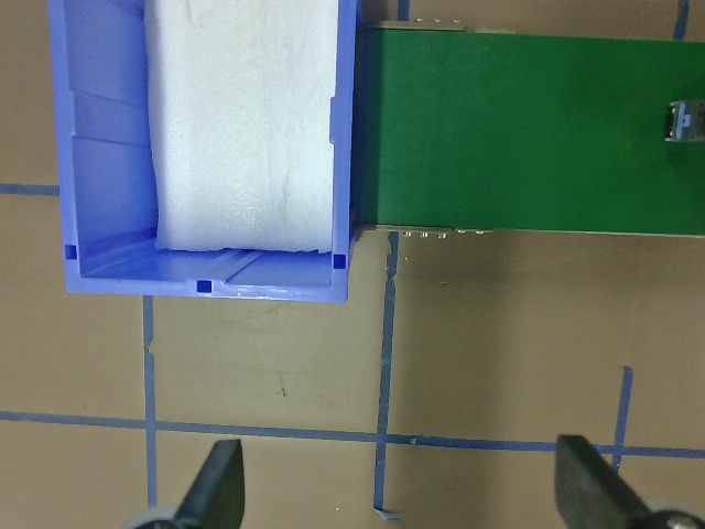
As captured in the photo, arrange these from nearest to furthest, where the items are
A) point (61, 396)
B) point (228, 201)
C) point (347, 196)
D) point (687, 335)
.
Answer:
point (347, 196), point (228, 201), point (687, 335), point (61, 396)

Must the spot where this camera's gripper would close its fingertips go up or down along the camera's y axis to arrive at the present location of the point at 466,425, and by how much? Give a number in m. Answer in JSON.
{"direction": "down", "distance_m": 0.105}

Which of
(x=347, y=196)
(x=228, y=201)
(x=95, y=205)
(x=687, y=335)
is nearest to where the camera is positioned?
(x=347, y=196)

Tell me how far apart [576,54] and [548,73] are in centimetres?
2.5

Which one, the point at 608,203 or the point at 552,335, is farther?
the point at 552,335

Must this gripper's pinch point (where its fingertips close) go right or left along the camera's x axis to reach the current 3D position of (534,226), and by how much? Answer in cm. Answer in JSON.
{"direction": "right", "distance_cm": 13.0}

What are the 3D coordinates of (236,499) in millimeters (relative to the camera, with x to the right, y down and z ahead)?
(-32, 63, 138)

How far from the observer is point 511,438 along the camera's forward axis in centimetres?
52.3

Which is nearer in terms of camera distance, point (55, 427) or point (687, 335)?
point (687, 335)

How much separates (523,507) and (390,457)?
5.93 inches

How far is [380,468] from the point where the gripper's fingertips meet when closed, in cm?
40.5

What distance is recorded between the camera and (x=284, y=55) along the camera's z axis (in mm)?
431

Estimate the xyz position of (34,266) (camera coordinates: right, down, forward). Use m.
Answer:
(-0.318, 0.000, 0.506)

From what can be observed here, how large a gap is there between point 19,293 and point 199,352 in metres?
0.19

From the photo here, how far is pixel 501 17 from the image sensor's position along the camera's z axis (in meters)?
0.45

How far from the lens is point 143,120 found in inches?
17.35

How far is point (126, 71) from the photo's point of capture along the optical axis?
41.2 centimetres

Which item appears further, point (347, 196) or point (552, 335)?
point (552, 335)

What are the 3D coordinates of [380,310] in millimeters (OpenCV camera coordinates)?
(25, 43, 503)

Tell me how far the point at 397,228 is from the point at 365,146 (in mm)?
70

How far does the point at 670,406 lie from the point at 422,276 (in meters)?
0.28

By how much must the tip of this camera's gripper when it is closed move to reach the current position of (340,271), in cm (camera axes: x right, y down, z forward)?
(-2.3, -5.4, 20.2)

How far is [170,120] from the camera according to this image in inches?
17.49

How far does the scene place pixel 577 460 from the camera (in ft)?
0.43

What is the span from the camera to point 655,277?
488 millimetres

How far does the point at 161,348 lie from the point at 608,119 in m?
0.46

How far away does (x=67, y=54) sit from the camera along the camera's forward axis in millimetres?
341
